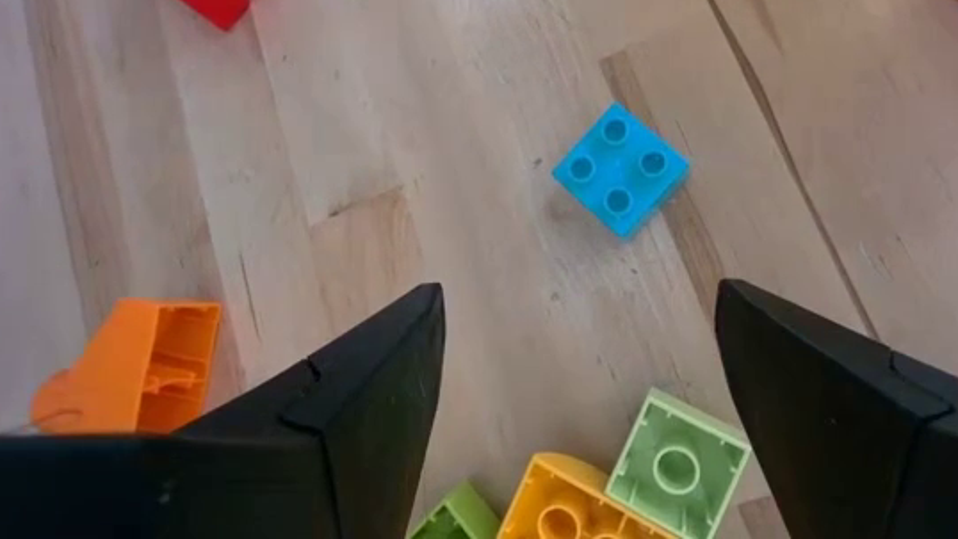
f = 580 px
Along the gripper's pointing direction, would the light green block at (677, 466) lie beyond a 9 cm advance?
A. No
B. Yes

A

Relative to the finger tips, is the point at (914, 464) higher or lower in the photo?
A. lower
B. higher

A

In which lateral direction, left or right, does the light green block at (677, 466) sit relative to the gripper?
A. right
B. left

A

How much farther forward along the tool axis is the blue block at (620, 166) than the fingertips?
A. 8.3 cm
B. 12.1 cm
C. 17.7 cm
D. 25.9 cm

A

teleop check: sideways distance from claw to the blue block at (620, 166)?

Right by 1.6 cm.

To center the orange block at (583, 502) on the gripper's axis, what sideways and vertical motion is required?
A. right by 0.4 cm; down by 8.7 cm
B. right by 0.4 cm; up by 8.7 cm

A

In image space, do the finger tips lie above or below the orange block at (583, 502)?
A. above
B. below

A

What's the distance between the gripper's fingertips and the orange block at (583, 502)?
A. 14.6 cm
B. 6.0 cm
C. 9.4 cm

C

